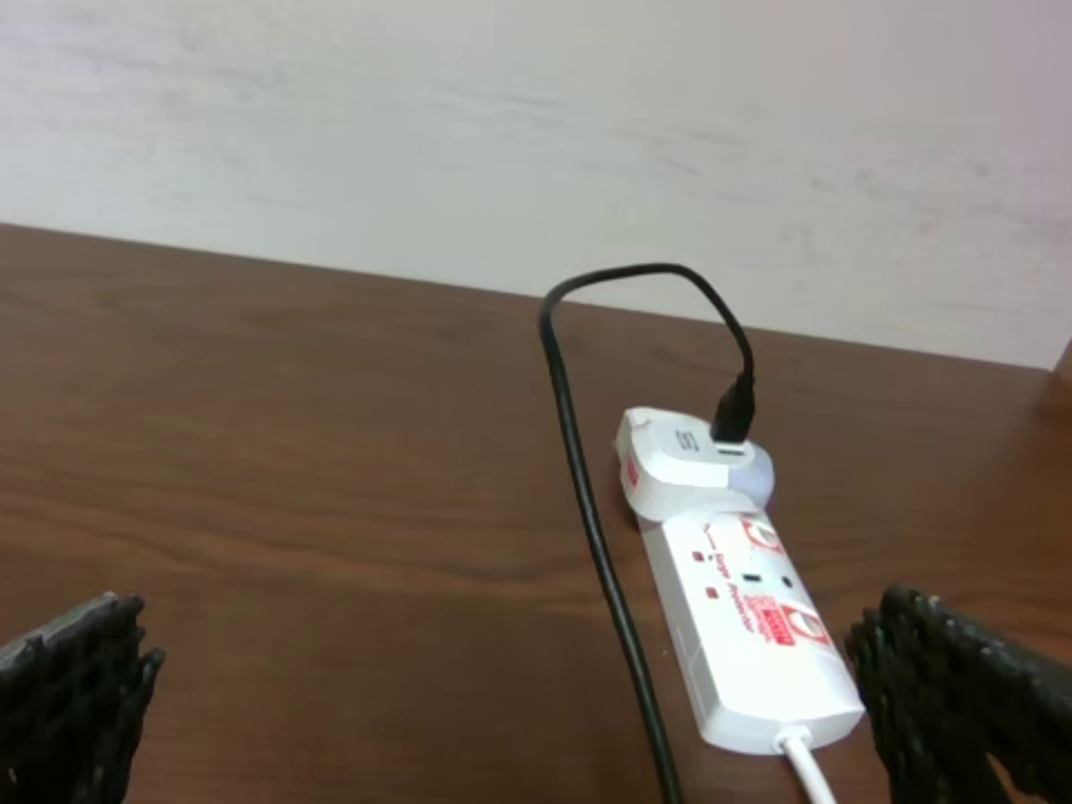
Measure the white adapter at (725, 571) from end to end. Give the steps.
Actual size ≈ 16.0 cm
Edge pixels: (665, 411), (796, 756)
Size in pixels = √((796 − 665)² + (756 − 411)²) = 369 px
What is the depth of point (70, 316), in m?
0.48
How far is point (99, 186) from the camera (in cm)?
58.2
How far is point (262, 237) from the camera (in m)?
0.60
